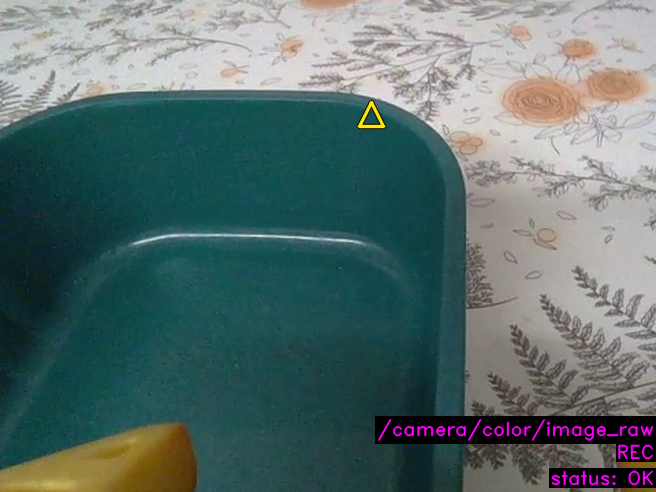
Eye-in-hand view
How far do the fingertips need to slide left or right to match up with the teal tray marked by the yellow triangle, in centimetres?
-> 1.0 centimeters to the left
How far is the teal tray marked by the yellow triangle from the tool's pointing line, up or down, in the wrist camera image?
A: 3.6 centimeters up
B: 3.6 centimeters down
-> A
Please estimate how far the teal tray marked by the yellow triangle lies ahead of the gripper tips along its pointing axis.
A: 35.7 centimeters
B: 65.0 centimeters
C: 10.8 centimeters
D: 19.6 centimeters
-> C
